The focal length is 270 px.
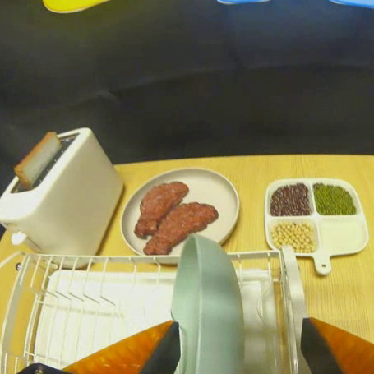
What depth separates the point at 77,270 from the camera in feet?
1.318

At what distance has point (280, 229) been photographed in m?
0.367

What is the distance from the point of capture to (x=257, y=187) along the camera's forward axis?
0.466m

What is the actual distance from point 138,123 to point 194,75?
0.599ft

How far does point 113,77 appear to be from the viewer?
536mm

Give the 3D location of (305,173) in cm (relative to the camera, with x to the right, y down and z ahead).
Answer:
(21.7, -3.2, 46.7)

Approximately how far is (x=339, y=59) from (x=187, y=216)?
460mm

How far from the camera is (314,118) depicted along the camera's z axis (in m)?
0.535

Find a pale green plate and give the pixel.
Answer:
(207, 339)

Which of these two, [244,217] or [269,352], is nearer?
[269,352]

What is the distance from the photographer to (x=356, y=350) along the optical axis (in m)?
0.078

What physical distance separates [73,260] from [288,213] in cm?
33.9

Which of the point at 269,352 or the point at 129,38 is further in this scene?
the point at 129,38

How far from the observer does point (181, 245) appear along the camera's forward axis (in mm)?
390

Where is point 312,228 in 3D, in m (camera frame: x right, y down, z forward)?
(0.180, 0.067, 0.356)

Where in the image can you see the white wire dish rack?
(40,306)

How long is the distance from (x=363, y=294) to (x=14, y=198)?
1.695 feet

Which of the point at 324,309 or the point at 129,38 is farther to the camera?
the point at 129,38

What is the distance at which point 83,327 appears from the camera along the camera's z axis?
315mm

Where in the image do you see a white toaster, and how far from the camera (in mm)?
(61, 196), 367 mm
